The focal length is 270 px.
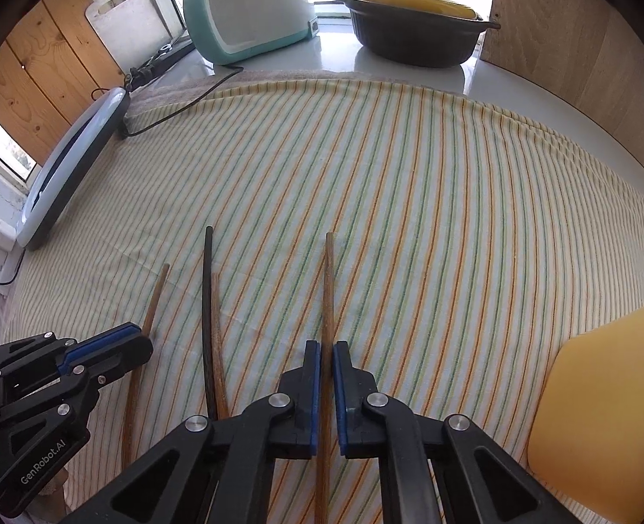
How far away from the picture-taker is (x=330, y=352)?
123mm

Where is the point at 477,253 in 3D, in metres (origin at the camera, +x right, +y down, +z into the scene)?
(0.092, -0.006, 0.139)

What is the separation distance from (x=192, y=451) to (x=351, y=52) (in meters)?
0.372

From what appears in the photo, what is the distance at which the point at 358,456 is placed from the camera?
2.48 inches

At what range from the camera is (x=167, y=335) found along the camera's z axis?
0.137m

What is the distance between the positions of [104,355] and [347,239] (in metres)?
0.145

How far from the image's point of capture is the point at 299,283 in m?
0.142

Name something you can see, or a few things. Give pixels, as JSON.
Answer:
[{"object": "white cutting board", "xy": [118, 18]}, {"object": "yellow board", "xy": [600, 414]}]

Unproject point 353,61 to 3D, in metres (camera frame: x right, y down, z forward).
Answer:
(0.035, -0.228, 0.239)

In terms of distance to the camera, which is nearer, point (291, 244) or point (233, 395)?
point (233, 395)

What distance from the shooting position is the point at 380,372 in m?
0.121

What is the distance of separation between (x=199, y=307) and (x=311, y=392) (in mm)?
91

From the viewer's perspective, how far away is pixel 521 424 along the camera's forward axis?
98mm

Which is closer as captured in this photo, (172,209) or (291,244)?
(291,244)

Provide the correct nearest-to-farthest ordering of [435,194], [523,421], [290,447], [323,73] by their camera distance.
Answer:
[290,447] → [523,421] → [435,194] → [323,73]

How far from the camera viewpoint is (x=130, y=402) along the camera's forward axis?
122 mm

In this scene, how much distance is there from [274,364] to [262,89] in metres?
0.240

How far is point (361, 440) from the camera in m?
0.063
